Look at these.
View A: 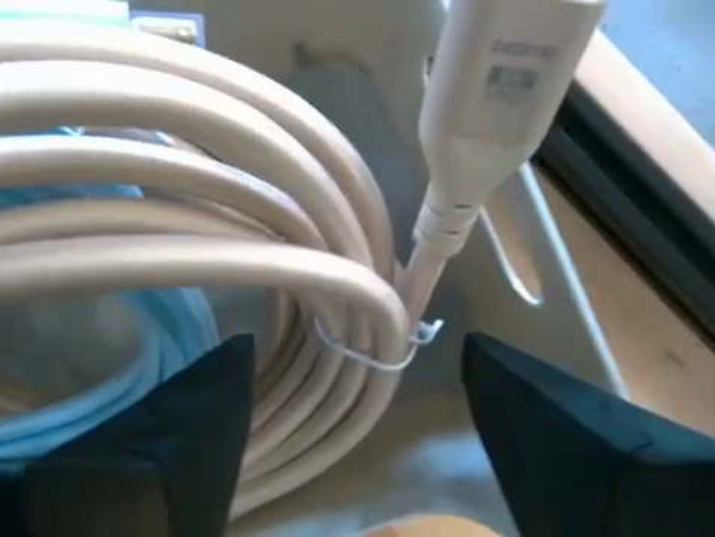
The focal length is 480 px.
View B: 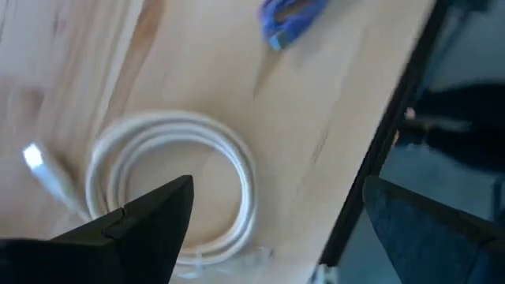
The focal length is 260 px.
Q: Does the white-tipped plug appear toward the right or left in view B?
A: Left.
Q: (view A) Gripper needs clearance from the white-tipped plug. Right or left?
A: Left.
